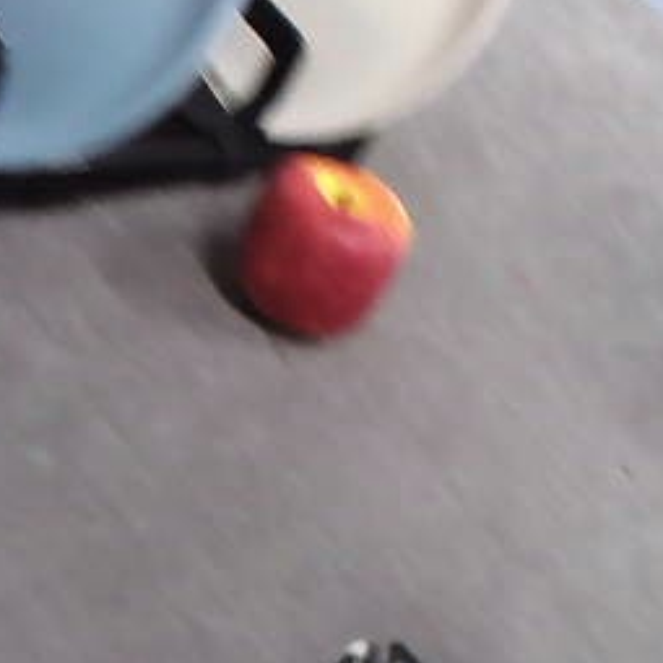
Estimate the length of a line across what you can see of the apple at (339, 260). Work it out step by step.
Physical size ≈ 6.6 cm
Edge pixels: (251, 208), (389, 291)
Size in the image = √((389 - 251)² + (291 - 208)²) = 161 px
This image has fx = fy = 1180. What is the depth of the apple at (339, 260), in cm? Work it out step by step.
Depth = focal length · physical size / size in the image = 1180 · 6.6 / 161 = 48.4 cm
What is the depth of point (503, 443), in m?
0.53
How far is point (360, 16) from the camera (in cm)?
57.1
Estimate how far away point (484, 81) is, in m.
0.77
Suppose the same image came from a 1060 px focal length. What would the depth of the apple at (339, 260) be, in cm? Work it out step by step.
Depth = focal length · physical size / size in the image = 1060 · 6.6 / 161 = 43.5 cm
